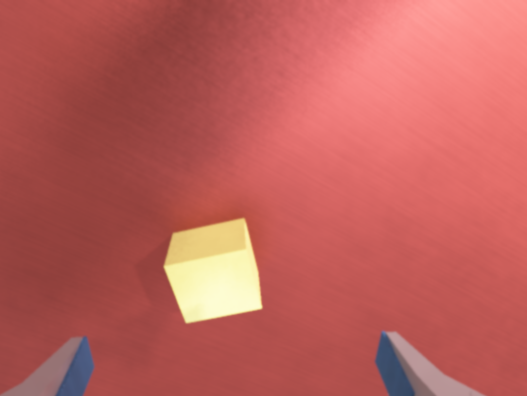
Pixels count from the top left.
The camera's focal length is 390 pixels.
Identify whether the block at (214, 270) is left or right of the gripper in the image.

left

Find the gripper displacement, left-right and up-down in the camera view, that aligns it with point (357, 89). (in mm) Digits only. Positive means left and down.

(-71, -60)

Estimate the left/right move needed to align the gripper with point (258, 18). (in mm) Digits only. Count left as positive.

-14

